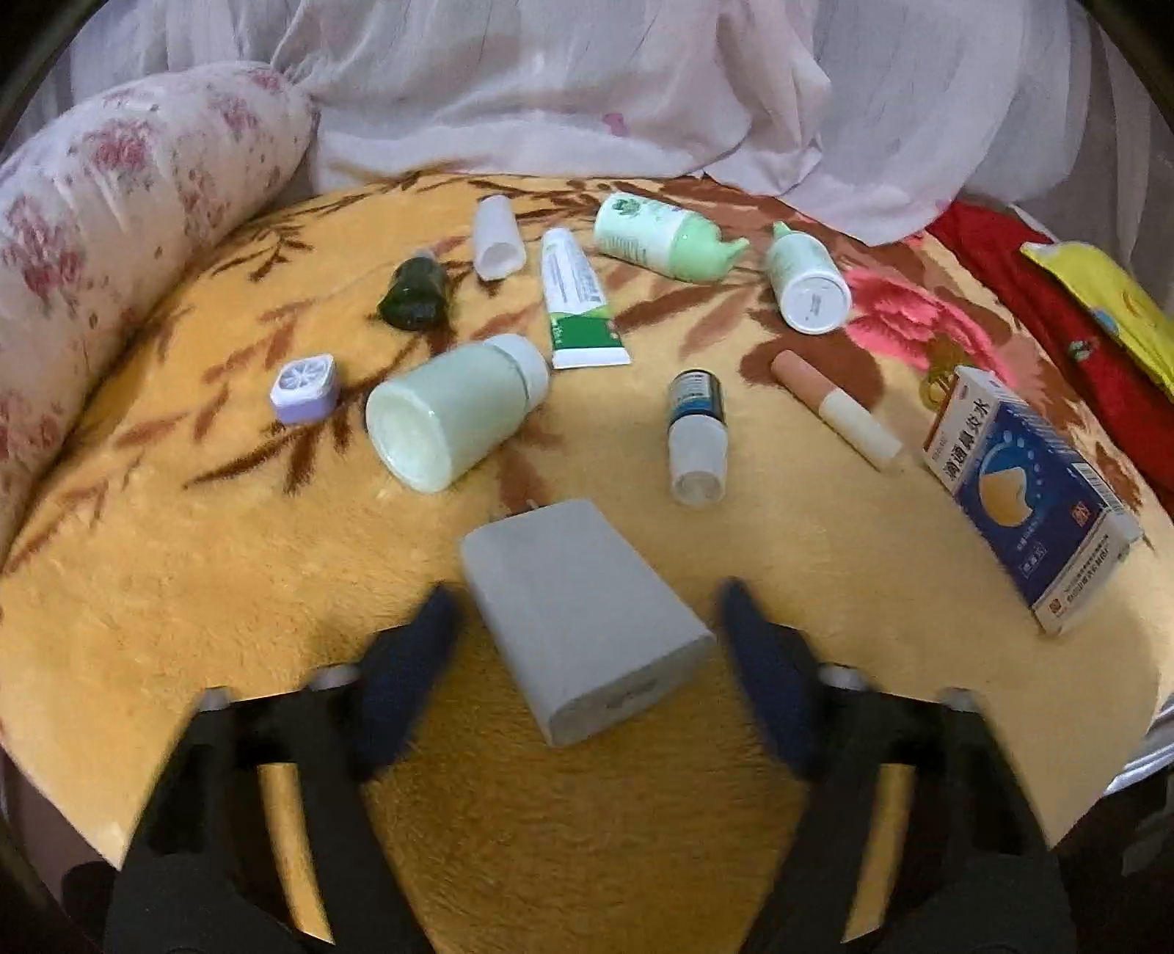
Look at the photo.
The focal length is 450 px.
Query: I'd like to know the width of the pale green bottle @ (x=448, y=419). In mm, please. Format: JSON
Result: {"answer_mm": 38}
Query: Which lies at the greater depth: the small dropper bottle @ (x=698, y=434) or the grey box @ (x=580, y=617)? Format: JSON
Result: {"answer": "small dropper bottle"}
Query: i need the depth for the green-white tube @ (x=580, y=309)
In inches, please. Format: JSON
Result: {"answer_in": 8.8}
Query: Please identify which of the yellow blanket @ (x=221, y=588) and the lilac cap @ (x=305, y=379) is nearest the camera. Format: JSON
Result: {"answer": "yellow blanket"}
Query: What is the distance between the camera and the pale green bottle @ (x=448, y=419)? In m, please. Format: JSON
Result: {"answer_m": 0.134}
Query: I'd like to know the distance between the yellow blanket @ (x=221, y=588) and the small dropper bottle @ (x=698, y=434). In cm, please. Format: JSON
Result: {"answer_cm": 17.4}
